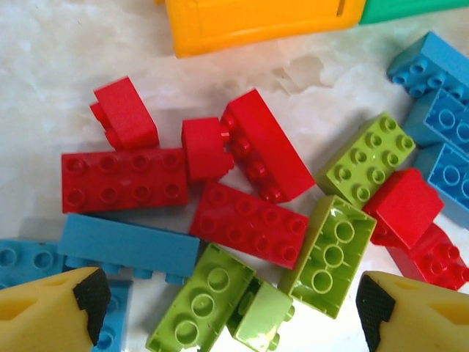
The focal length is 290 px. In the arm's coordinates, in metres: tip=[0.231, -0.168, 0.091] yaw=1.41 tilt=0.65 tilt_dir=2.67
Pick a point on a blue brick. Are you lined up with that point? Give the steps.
Blue brick: at (128, 245)
Where the gripper would land if lowered straight down: (203, 259)
Error right in the picture ≈ -0.039 m
Error up in the picture ≈ 0.009 m
Picture right, in the arm's axes = (cos(yaw), sin(yaw)) = (cos(1.41), sin(1.41)) = (0.160, 0.987)
Picture up, in the arm's axes = (-sin(yaw), cos(yaw)) = (-0.987, 0.160)
Move = error right · picture right + error up · picture up = -0.039 · (0.160, 0.987) + 0.009 · (-0.987, 0.160) = (-0.015, -0.037) m
Target = tip + move = (0.231, -0.168) + (-0.015, -0.037) = (0.216, -0.205) m
Distance to move = √((-0.015)² + (-0.037)²) = 0.040 m
Lined up (within 0.02 m)? 0.040 ≥ 0.02, so no
